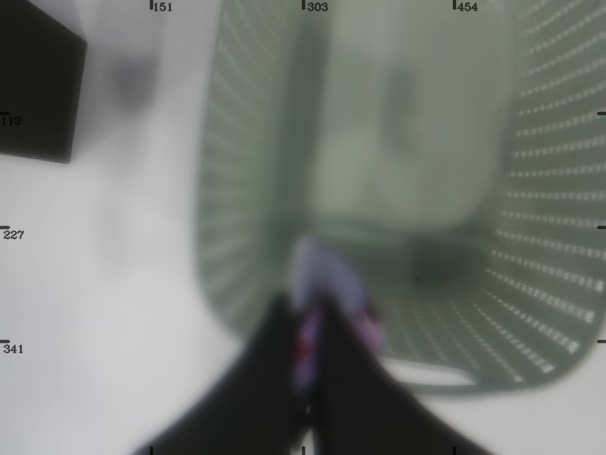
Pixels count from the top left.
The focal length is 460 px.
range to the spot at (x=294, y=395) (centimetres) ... 8.9
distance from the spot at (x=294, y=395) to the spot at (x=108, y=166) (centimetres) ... 21.3
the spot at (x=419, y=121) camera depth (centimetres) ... 25.6
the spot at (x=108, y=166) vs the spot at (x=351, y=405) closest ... spot at (x=351, y=405)
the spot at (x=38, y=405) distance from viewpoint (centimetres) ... 26.0
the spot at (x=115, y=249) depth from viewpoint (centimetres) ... 26.1
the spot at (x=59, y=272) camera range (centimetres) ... 26.2
